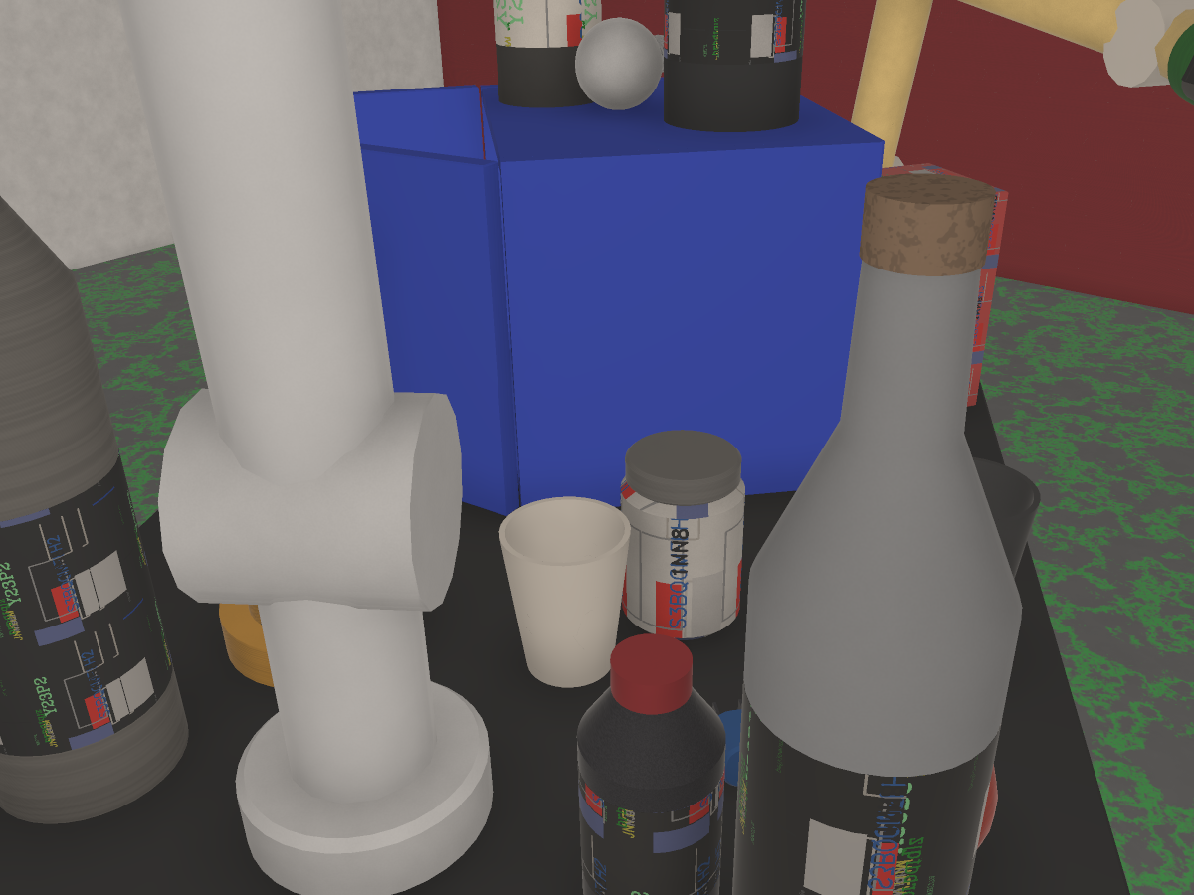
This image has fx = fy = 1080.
The distance between the camera and the bulb at [619, 63] comes out to 27.9 in.
The direct distance between the cup at [570, 593] and the bulb at [619, 63] works out to 14.6 in.
A string stretched from the bottle at [884, 591] to the surface at [45, 204] would measure 153.2 in.
From the surface at [774, 755] to the surface at [511, 332] it is 15.4 in.
The bottle at [884, 591] appears at a camera distance of 10.9 in.
